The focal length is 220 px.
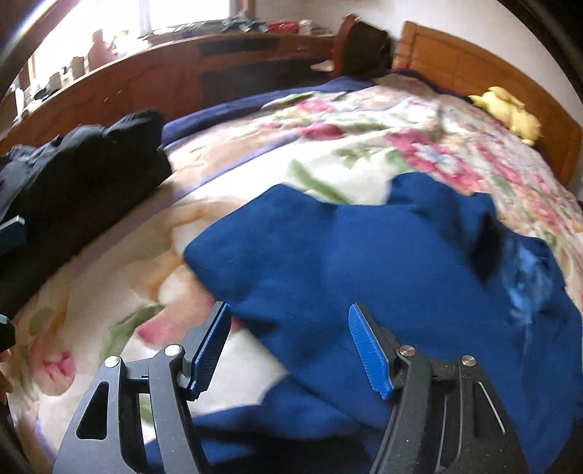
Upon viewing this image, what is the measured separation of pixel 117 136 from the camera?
16.7 cm

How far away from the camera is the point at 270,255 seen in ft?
0.549

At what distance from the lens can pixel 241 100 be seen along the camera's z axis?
1.439 ft

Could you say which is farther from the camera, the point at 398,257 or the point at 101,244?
the point at 101,244

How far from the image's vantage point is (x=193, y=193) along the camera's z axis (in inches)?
9.08

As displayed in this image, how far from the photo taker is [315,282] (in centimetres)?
15.3

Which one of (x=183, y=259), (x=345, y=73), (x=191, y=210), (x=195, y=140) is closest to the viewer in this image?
(x=183, y=259)

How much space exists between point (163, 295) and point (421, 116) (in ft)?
2.357

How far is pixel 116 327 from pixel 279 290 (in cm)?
13.6

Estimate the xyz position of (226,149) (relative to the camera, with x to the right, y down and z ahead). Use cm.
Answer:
(-8.9, -14.3, 29.6)

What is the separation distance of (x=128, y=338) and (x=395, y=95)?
997 millimetres

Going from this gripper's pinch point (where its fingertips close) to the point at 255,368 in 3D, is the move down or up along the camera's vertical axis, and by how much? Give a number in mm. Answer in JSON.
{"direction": "down", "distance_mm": 38}

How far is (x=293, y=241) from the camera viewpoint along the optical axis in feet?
0.570

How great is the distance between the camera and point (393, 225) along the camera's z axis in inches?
6.27

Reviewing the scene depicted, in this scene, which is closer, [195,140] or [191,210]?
[191,210]

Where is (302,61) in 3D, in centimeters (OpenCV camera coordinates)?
(8.6, -112.1, 101.0)

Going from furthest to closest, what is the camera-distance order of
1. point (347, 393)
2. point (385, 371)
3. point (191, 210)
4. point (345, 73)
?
point (345, 73), point (191, 210), point (347, 393), point (385, 371)

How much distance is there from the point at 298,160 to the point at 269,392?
0.252m

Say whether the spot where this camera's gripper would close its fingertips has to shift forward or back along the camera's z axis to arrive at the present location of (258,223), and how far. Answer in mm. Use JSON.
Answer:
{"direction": "forward", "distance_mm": 54}

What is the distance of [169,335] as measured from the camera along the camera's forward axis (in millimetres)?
135

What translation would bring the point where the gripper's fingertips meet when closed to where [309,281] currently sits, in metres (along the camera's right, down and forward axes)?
(0.013, -0.014, 0.024)

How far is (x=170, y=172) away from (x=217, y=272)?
0.592ft

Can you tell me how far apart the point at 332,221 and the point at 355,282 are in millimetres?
61

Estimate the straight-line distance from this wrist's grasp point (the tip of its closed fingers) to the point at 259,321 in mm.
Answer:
24

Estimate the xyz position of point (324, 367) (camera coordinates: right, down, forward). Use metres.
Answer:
(0.021, 0.069, 0.118)

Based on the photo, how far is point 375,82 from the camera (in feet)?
2.556

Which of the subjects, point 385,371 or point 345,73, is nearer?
point 385,371
